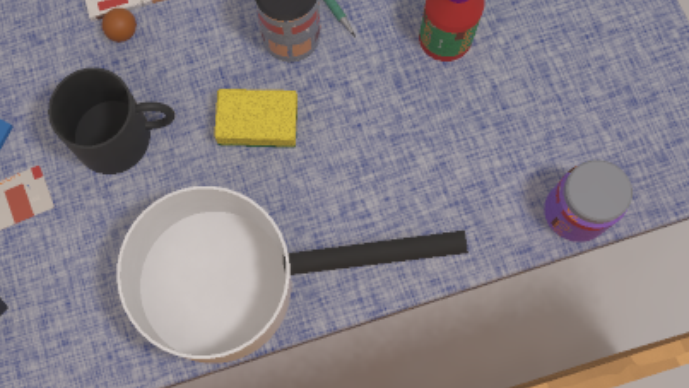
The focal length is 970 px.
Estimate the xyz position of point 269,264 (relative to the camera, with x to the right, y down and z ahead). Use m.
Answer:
(-0.080, 0.075, 1.029)

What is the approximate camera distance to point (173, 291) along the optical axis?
1.021 meters

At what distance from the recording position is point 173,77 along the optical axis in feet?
3.553

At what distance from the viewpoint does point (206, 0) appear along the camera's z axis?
1.106m

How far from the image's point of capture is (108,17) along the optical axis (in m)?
1.059

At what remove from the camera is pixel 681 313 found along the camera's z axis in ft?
5.943

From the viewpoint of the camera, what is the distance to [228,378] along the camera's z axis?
177.1 centimetres

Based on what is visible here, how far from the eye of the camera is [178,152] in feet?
3.483

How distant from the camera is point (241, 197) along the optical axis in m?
0.953

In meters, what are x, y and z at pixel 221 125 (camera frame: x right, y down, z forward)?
(-0.133, -0.074, 1.035)

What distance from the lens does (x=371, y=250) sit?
0.927 metres

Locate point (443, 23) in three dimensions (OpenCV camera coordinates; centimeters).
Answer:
(9.9, -17.3, 99.8)
